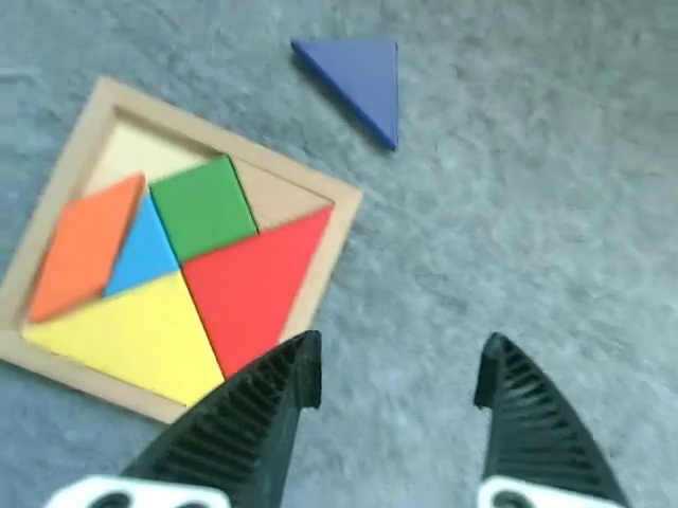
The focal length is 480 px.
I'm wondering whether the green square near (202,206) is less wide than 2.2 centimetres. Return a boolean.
False
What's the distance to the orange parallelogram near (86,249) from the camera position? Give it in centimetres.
Approximately 19.4 centimetres.
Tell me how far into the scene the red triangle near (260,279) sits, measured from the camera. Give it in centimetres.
Maybe 20.0 centimetres.
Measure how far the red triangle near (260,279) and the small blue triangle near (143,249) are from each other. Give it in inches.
About 1.9 inches.
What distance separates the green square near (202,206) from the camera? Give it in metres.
About 0.199 metres from the camera.
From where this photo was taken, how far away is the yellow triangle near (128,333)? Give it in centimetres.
19.4 centimetres.
